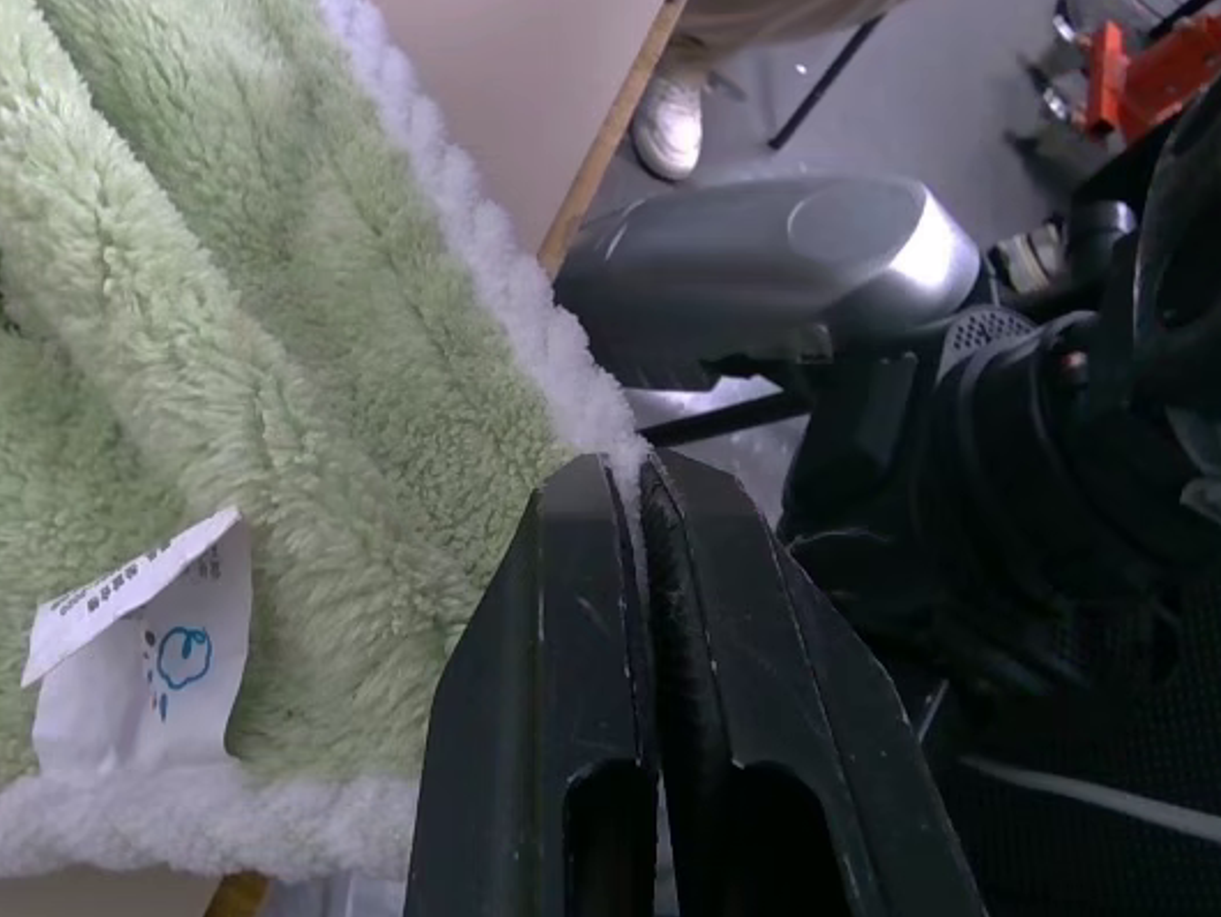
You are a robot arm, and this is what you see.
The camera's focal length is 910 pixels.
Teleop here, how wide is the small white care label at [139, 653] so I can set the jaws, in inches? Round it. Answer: 1
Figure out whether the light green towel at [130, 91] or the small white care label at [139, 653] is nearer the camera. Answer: small white care label
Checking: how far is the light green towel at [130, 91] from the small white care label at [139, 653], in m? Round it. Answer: 0.07
